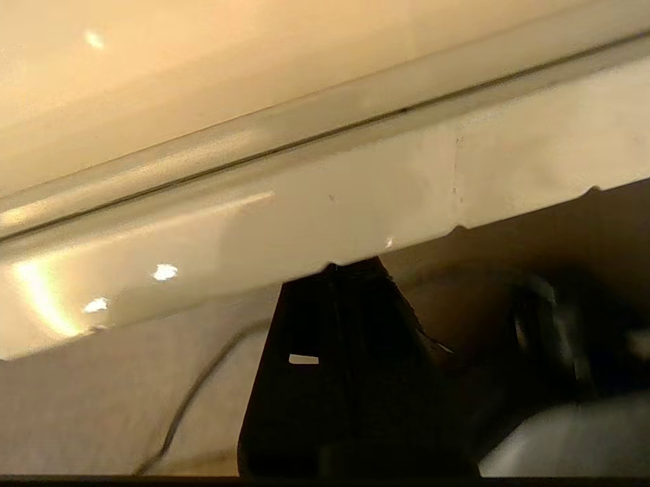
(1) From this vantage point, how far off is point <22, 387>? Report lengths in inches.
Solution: I'd estimate 21.0 inches.
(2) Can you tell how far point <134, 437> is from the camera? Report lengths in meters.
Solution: Its depth is about 0.556 meters.
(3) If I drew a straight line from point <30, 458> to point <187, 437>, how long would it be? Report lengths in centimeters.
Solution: The distance is about 22.6 centimeters.
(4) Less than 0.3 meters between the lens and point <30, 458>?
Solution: nope
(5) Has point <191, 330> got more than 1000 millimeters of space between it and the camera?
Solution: nope
